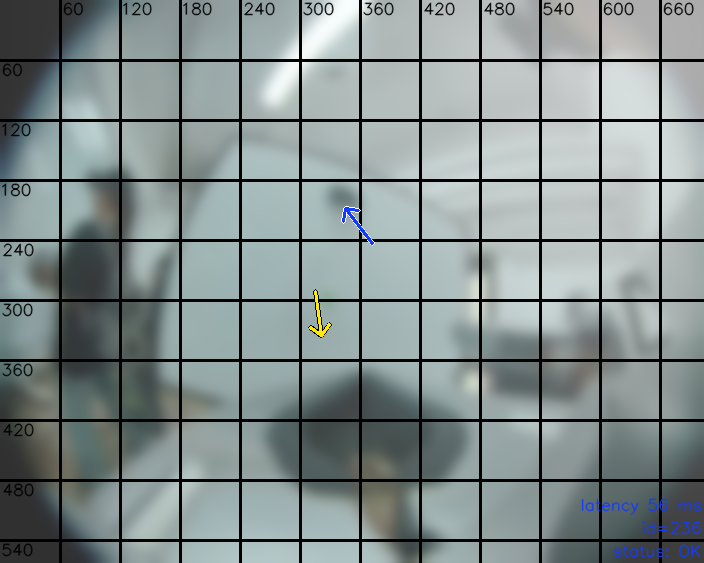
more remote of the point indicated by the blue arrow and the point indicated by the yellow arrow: the point indicated by the blue arrow
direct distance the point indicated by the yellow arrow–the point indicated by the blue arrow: 0.441 m
